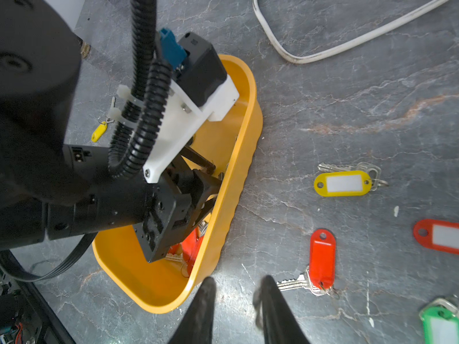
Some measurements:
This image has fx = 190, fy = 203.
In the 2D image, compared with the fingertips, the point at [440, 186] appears higher.
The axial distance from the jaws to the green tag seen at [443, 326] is 1.7 centimeters.
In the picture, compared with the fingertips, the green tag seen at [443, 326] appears lower.
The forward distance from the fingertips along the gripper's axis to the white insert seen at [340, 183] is 10.0 centimeters.
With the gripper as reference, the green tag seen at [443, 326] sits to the right.
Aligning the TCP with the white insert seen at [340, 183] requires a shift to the right.
